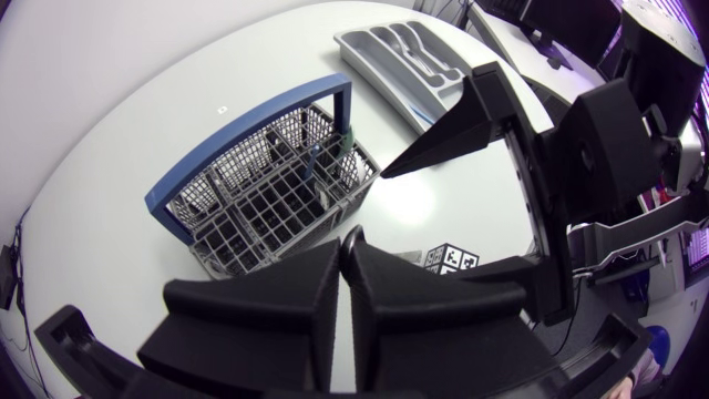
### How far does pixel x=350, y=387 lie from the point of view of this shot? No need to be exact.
roughly 27 cm

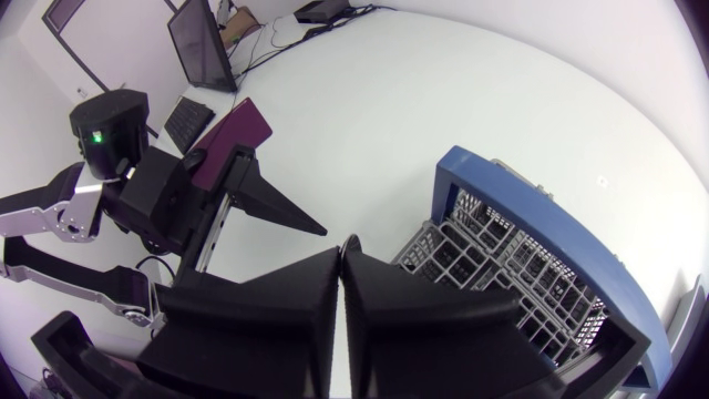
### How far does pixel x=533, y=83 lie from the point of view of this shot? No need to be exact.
roughly 34 cm

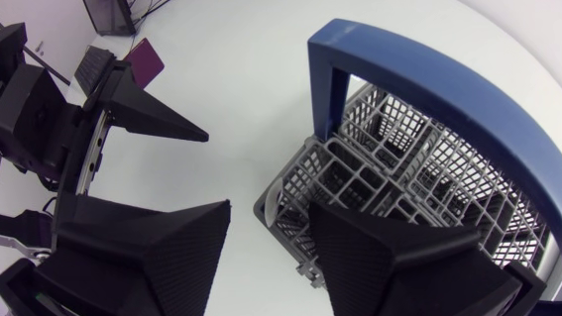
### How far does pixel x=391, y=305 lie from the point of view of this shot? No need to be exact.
roughly 5 cm

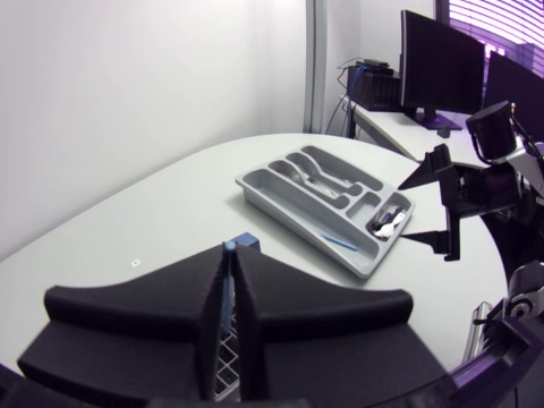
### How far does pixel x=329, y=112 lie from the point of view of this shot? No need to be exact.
roughly 154 cm

